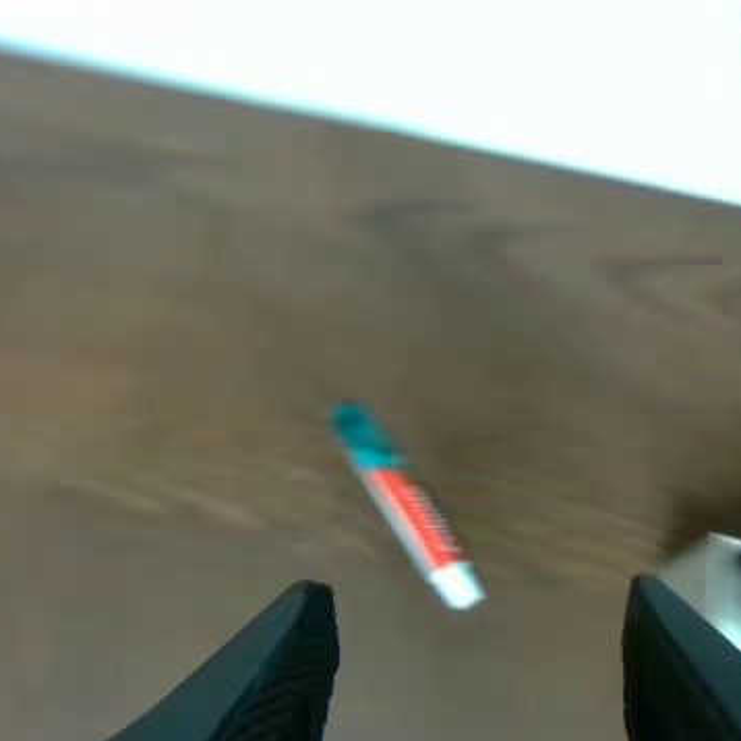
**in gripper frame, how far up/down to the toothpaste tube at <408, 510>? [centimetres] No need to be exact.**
Move the gripper 19 cm down.

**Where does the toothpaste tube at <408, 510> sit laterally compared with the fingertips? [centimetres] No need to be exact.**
Just about 3 cm left.

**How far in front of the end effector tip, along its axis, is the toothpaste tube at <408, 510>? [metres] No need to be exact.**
Around 0.27 m forward.

